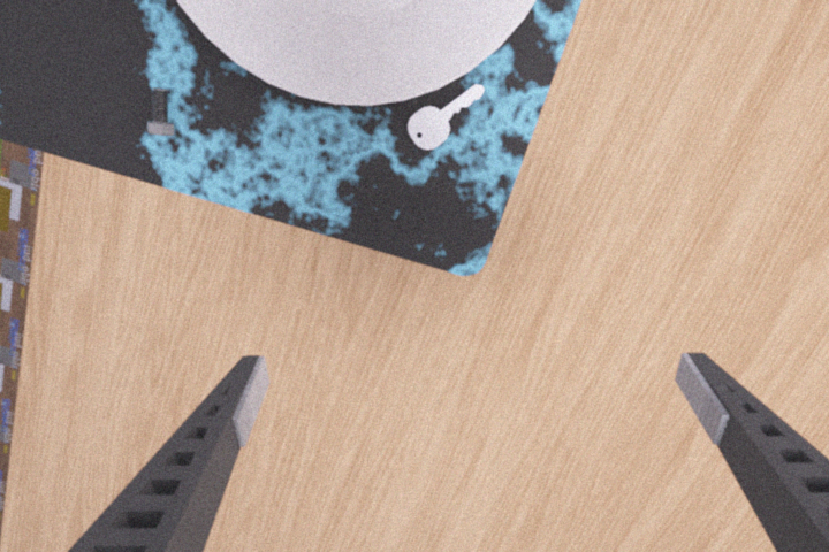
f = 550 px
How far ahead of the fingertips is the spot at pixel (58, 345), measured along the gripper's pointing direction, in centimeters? 24.6 centimeters
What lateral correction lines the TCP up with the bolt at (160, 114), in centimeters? left by 18.9 centimeters
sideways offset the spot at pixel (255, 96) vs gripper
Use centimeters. left by 12.8 centimeters
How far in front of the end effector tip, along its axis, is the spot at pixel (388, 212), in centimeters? 26.1 centimeters
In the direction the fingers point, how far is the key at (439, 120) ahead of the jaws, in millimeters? 268 millimeters
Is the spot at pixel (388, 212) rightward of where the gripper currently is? no
